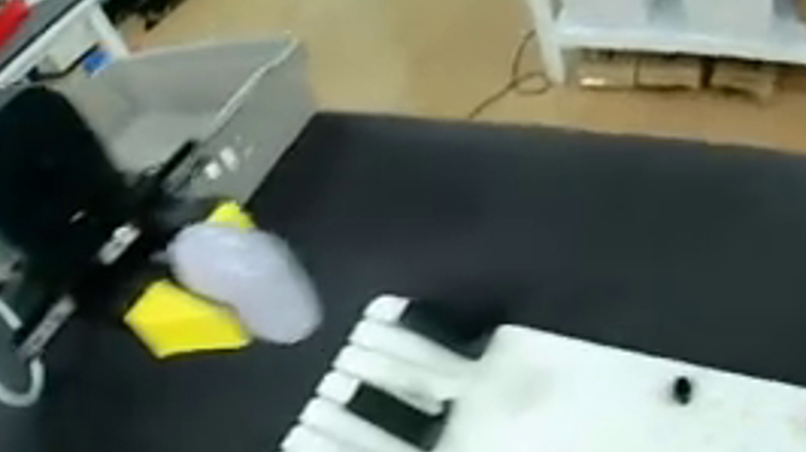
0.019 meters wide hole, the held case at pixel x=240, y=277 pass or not No.
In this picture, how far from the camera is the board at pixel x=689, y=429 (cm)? 27.2 centimeters or so.
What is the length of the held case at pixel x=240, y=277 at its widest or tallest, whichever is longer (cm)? I'd guess 5.8 centimeters.
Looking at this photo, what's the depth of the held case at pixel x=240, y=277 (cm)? I'd say 21.5 centimeters.
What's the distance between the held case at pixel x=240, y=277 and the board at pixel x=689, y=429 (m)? It's about 0.223 meters.
